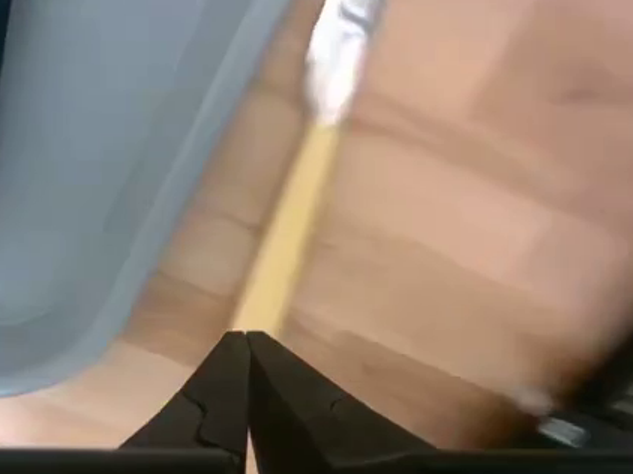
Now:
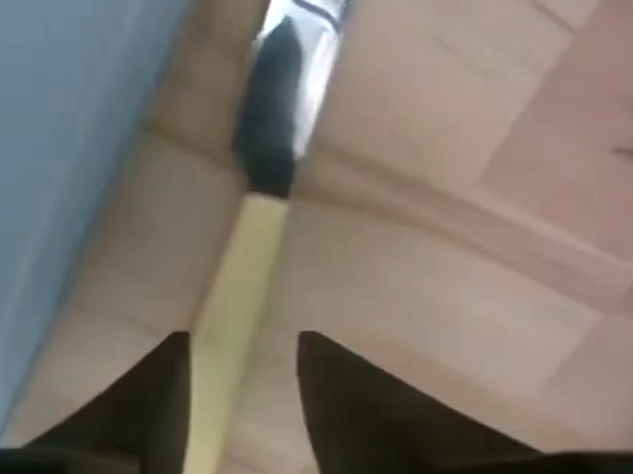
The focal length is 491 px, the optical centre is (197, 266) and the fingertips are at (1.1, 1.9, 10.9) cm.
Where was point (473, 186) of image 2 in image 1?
[458, 116]
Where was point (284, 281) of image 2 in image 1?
[334, 187]
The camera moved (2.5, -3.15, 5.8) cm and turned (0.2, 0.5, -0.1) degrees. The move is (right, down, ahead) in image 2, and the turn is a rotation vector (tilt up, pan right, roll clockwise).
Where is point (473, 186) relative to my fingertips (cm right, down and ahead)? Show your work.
In image 1: (458, 116)
Lens distortion: small
With the camera's turn undone = (458, 116) rotated by (-0.2, -0.5, 0.1) degrees = (453, 119)
Parallax in y = 119 − 186 = -67 px
Pixels from centre = 119 − 266 = -147 px
Depth = (focal length × move down − pixels from centre × move ahead) ÷ parallax = (491 × (-3.15) − (-147) × 5.8) ÷ (-67) = (-1546.65 − (-852.6)) ÷ (-67) = -694.05 ÷ (-67) = 10.4 cm
Right of the camera = (x − centre x) × depth ÷ focal length = (473 − 197) × 10.4 ÷ 491 = 5.8 cm
Down from the camera = (y − centre y) × depth ÷ focal length = (186 − 266) × 10.4 ÷ 491 = -1.7 cm
Offset = (right, down, depth) − fingertips = (5.8, -1.7, 10.4) − (1.1, 1.9, 10.9) = (4.7, -3.6, -0.5) cm
Would closing now pinch that exact spot? no
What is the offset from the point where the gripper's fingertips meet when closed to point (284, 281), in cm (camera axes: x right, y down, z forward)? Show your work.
In image 1: (334, 187)
Lens distortion: small
With the camera's turn undone = (334, 187) rotated by (-0.2, -0.5, 0.1) degrees = (329, 189)
Parallax in y = 189 − 281 = -92 px
Pixels from centre = 189 − 266 = -77 px
Depth = (focal length × move down − pixels from centre × move ahead) ÷ parallax = (491 × (-3.15) − (-77) × 5.8) ÷ (-92) = (-1546.65 − (-446.6)) ÷ (-92) = -1100.05 ÷ (-92) = 12.0 cm
Right of the camera = (x − centre x) × depth ÷ focal length = (284 − 197) × 12.0 ÷ 491 = 2.1 cm
Down from the camera = (y − centre y) × depth ÷ focal length = (281 − 266) × 12.0 ÷ 491 = 0.4 cm
Offset = (right, down, depth) − fingertips = (2.1, 0.4, 12.0) − (1.1, 1.9, 10.9) = (1.0, -1.5, 1.1) cm
Would closing now pinch that exact spot? no
